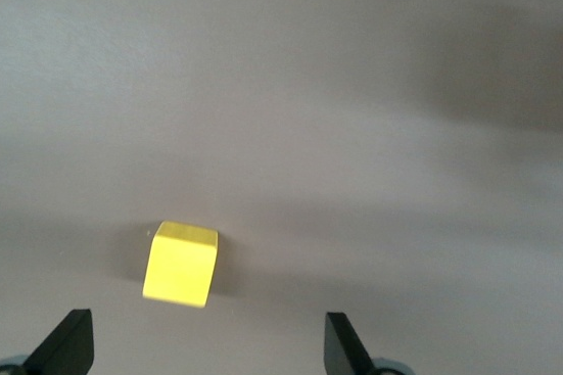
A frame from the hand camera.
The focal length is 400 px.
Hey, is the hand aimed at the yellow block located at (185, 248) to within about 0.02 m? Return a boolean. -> false
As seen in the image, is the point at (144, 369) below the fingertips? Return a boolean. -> True.
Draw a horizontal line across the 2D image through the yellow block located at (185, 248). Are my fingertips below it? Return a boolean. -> True.
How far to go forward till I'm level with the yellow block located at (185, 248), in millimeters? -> The yellow block located at (185, 248) is 143 mm ahead.
